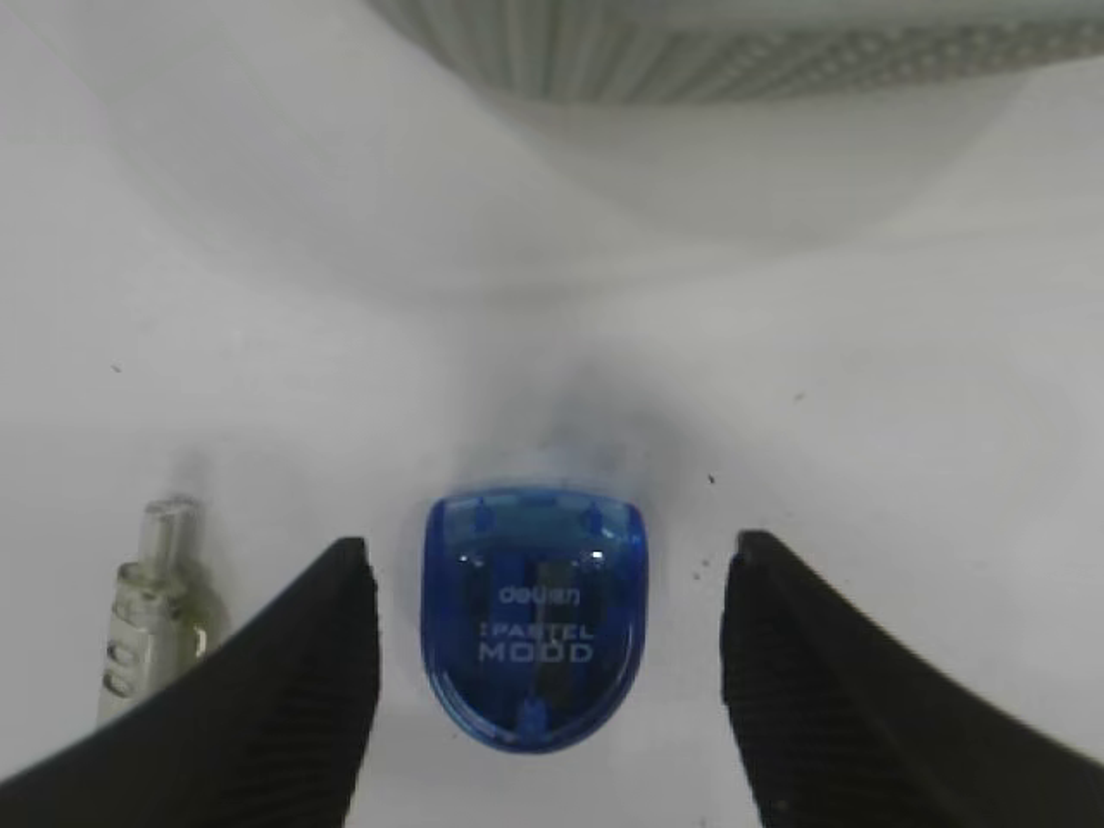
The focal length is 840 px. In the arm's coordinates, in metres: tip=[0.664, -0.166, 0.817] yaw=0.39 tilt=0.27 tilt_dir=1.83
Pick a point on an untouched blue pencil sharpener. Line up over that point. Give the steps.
Untouched blue pencil sharpener: pixel (533, 618)
Where the gripper would land: (541, 523)
Gap right in the picture ≈ -0.001 m
Gap up in the picture ≈ -0.014 m
Picture right, in the arm's axes = (cos(yaw), sin(yaw)) = (cos(0.39), sin(0.39)) = (0.925, 0.380)
Picture up, in the arm's axes = (-sin(yaw), cos(yaw)) = (-0.380, 0.925)
Move = gap right × picture right + gap up × picture up = -0.001 × (0.925, 0.380) + (-0.014) × (-0.380, 0.925) = (0.004, -0.013) m
New position = tip + move = (0.664, -0.166) + (0.004, -0.013) = (0.668, -0.179) m
Length of the move = √(0.004² + (-0.013)²) = 0.014 m
Lined up already (within 0.02 m)? 0.014 < 0.02, so yes
